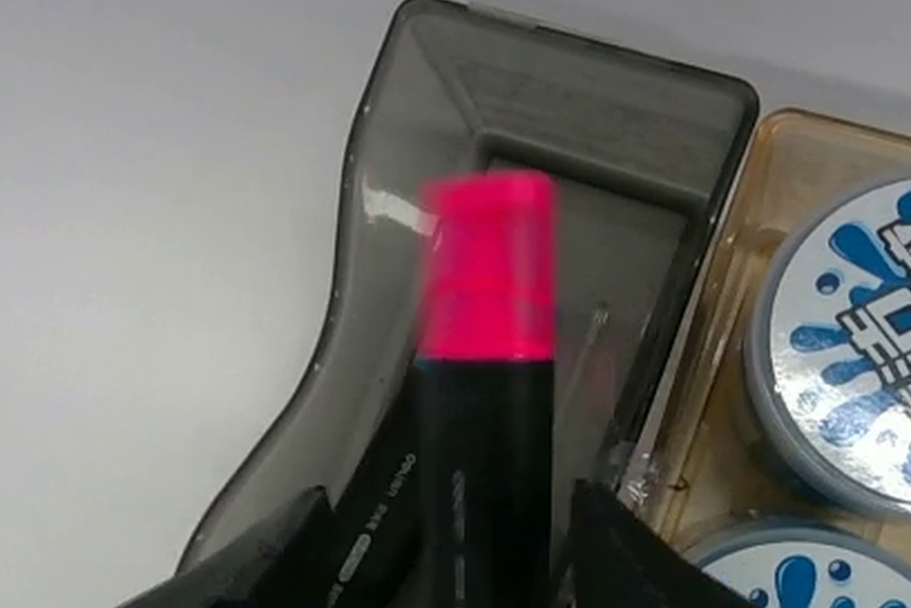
Prompt: Please identify which of the amber bin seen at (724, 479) and the pink-black highlighter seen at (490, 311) is closest to the gripper fingertips.
Response: pink-black highlighter

